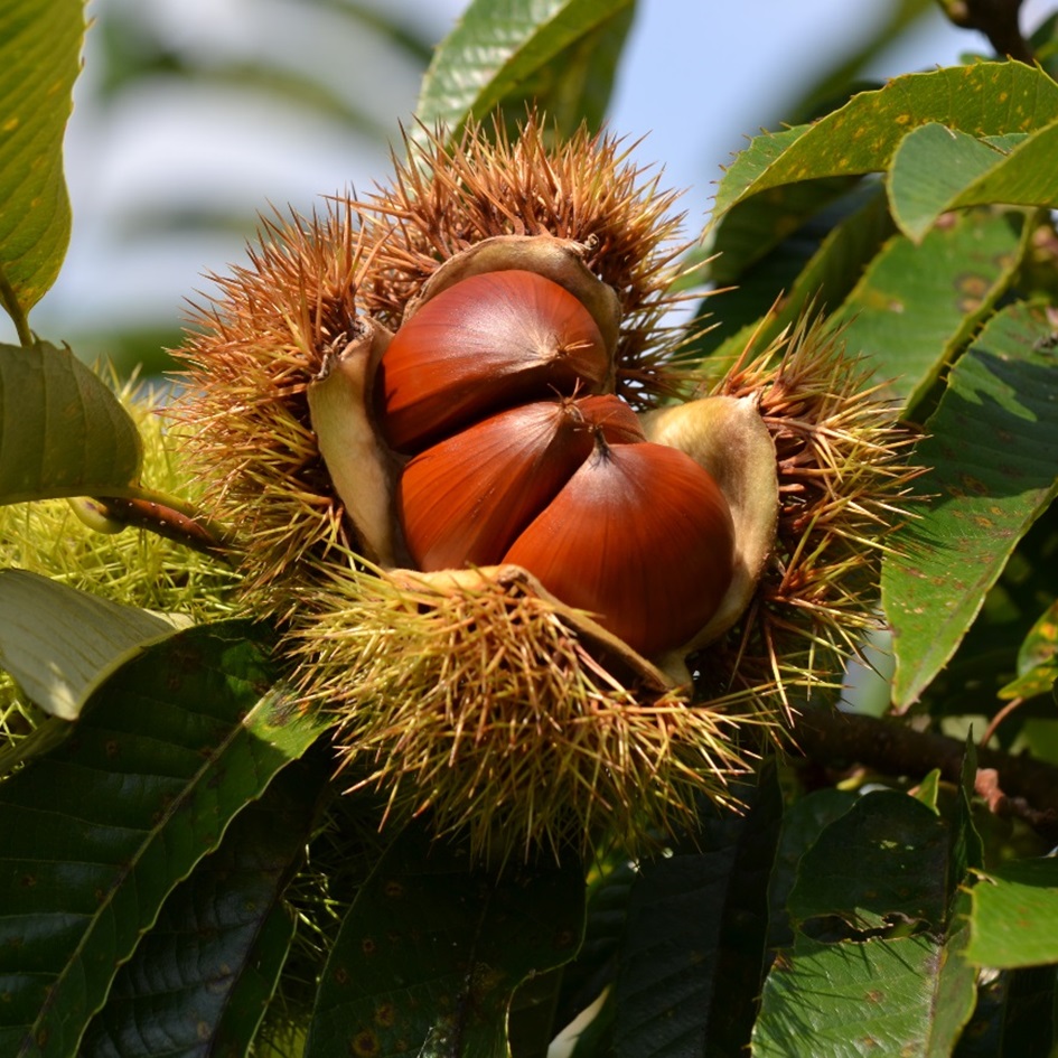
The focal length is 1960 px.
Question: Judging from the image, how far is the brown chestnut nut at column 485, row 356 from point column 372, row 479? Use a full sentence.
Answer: Between the brown chestnut nut at column 485, row 356 and point column 372, row 479, the distance is 2.2 cm.

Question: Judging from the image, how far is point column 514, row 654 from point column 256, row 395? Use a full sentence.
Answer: Between point column 514, row 654 and point column 256, row 395, the distance is 5.0 cm.

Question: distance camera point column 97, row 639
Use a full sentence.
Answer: Relative to the camera, point column 97, row 639 sits at a depth of 24.5 cm.

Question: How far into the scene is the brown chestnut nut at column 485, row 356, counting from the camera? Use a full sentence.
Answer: From the viewpoint of this photo, the brown chestnut nut at column 485, row 356 is 25.3 cm away.

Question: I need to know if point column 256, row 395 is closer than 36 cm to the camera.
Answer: yes

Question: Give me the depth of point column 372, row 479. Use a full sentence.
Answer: In this image, the depth of point column 372, row 479 is roughly 25.3 cm.

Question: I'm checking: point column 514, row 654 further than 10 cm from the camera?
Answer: yes

